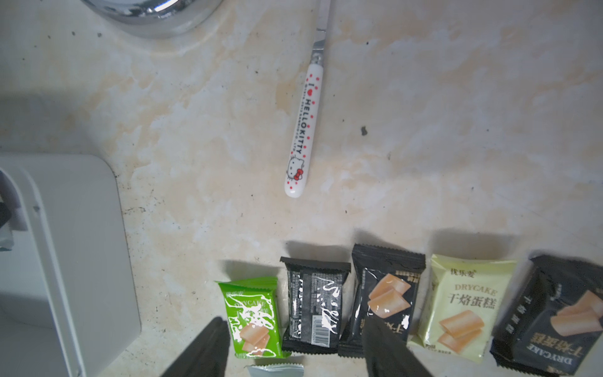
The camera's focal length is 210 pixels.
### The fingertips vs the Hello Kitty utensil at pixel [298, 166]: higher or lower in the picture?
lower

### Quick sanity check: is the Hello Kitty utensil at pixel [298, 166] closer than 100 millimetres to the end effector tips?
yep

